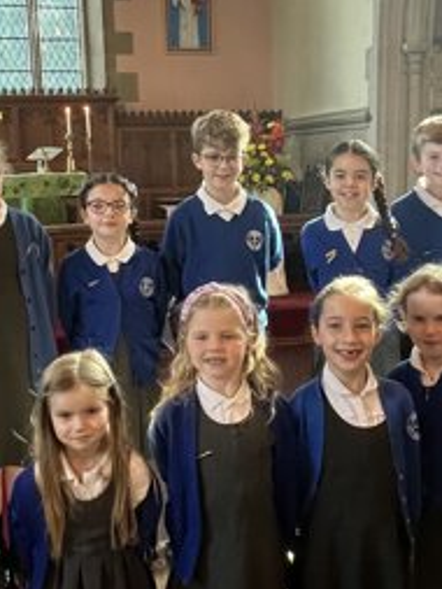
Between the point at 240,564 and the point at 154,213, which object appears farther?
the point at 154,213

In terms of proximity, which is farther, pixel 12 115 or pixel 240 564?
pixel 12 115

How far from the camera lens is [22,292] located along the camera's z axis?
2463 millimetres

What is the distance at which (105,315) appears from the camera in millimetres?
2598

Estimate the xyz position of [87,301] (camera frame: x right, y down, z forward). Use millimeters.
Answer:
(-483, 25, 2623)

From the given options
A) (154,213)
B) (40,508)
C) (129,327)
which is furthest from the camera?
(154,213)

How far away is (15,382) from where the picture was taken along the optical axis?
249cm

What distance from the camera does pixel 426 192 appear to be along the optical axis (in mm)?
2817

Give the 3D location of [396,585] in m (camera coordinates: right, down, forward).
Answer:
(0.44, 0.72, 1.81)

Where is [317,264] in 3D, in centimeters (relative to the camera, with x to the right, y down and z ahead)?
(37, -12, 281)

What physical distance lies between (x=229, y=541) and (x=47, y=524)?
1.42 ft

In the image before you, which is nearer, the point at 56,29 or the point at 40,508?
the point at 40,508

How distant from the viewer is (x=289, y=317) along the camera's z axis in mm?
5579

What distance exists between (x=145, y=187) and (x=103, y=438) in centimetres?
677

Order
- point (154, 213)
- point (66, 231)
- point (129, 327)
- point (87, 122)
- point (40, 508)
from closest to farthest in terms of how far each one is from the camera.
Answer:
point (40, 508) → point (129, 327) → point (66, 231) → point (87, 122) → point (154, 213)

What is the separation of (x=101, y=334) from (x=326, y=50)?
5.26m

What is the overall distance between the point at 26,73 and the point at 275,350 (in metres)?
5.06

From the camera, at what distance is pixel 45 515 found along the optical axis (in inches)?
65.4

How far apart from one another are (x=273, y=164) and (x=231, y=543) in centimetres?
458

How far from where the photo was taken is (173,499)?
179cm

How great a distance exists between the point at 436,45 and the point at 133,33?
3484 millimetres

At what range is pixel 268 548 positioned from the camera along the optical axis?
179 centimetres

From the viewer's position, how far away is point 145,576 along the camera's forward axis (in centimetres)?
177
